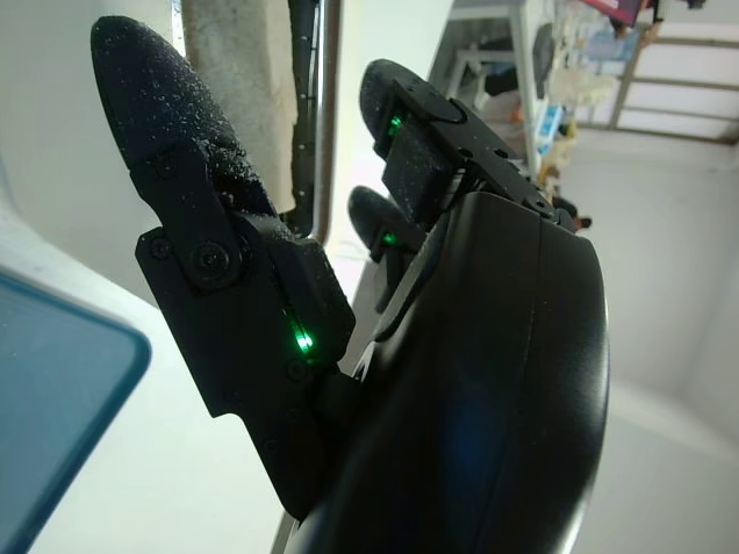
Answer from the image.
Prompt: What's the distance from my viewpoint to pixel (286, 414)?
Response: 6.7 cm

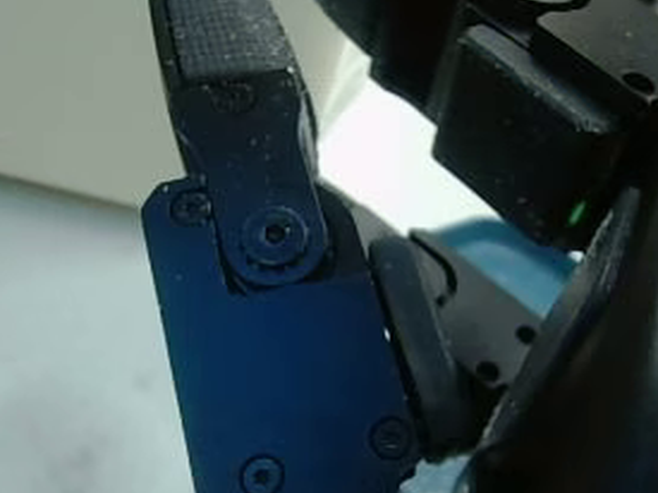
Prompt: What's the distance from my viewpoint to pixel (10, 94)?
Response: 22.1 cm

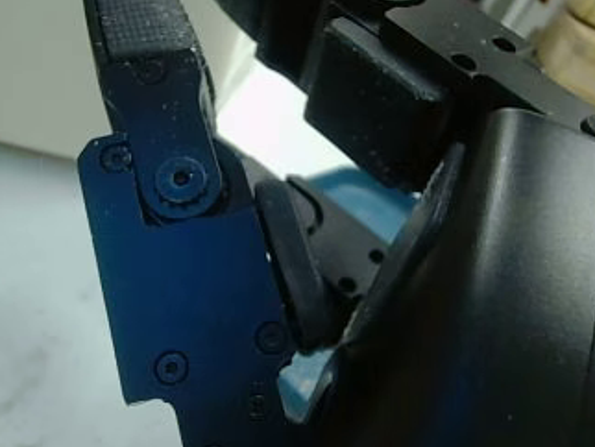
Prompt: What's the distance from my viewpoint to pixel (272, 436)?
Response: 7.4 cm

